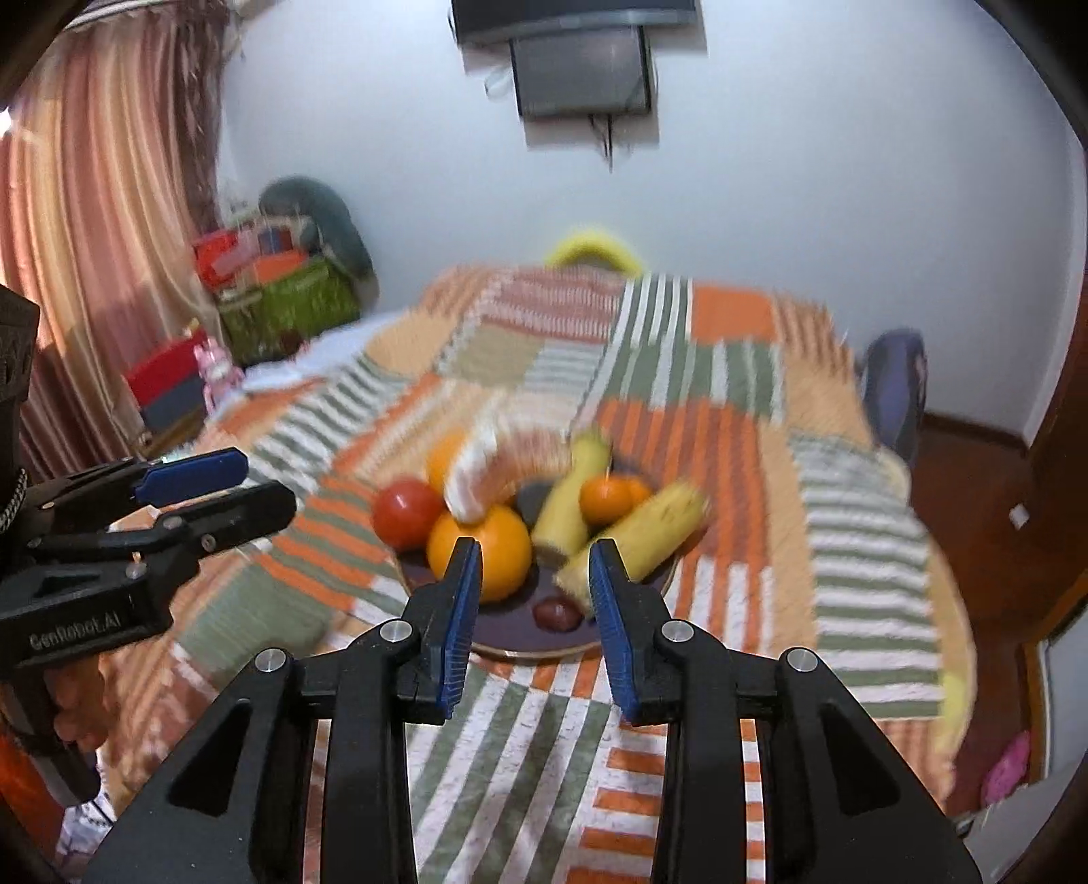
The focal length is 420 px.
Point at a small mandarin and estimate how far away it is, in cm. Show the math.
Location: (604, 502)
Opposite edges: (580, 511), (629, 486)
Apparent span = sqrt((629 - 580)**2 + (511 - 486)**2) = 55 px
Physical span ~ 3.4 cm
Distance from the camera = focal length * physical span / apparent span = 420 * 3.4 / 55 = 26.0 cm
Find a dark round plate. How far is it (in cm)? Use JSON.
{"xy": [516, 645], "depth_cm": 22.2}
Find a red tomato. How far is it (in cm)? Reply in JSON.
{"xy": [405, 511], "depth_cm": 25.7}
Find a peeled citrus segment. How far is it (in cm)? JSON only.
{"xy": [500, 463], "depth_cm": 26.3}
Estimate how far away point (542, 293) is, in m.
0.600
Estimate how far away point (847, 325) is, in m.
1.074
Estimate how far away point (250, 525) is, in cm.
11.9
